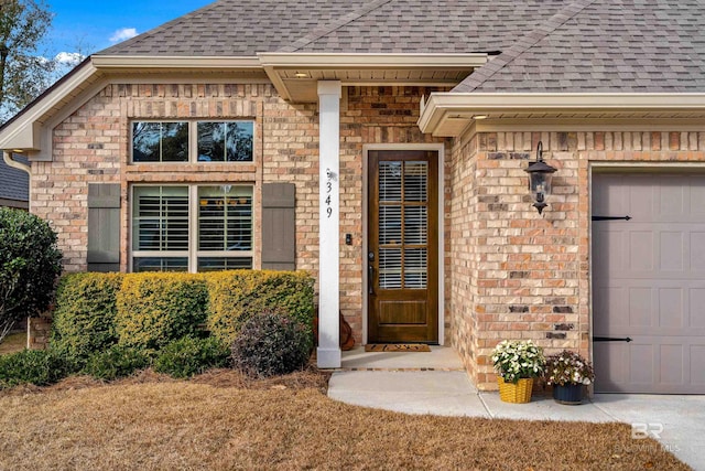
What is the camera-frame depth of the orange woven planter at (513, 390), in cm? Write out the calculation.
Opposite edges: (498, 390), (532, 390)
Real size across the line of sight: about 28.7 cm
Apparent size = 532 - 498 = 34 px
Focal length: about 550 px
Distance from the camera = focal length * real size / apparent size = 550 * 28.7 / 34 = 464.3 cm
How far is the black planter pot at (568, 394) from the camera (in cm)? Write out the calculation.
Opposite edges: (552, 392), (584, 392)
Real size across the line of sight: about 26.5 cm
Apparent size = 584 - 552 = 32 px
Distance from the camera = focal length * real size / apparent size = 550 * 26.5 / 32 = 455.5 cm
